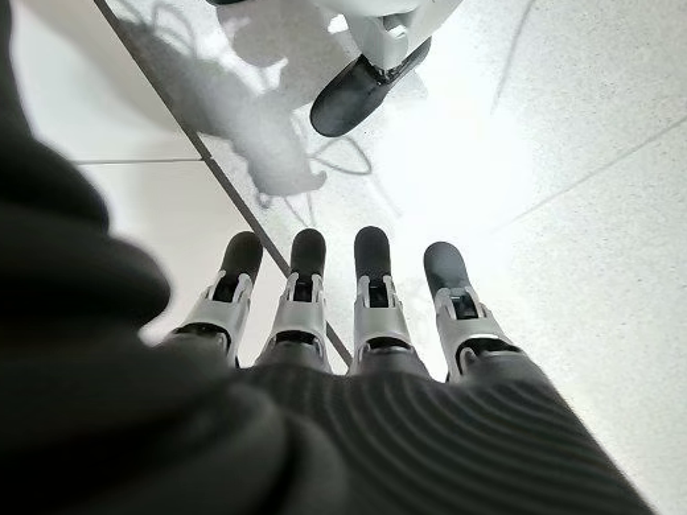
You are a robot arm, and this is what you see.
Q: Where along the depth axis is pixel (x=369, y=127), counting from the camera (centimetres)? Return JSON.
A: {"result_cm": 55.7}
Q: What is the distance between the camera and pixel (x=418, y=238) (centimetres)? Return JSON.
A: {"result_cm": 59.1}
Q: Tell me how far into the scene pixel (x=644, y=9) sits, measured from the camera. (Unit: centimetres) Return JSON.
A: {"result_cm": 50.8}
Q: Depth to pixel (x=670, y=338), please. (Unit: centimetres) Return JSON.
A: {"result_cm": 60.5}
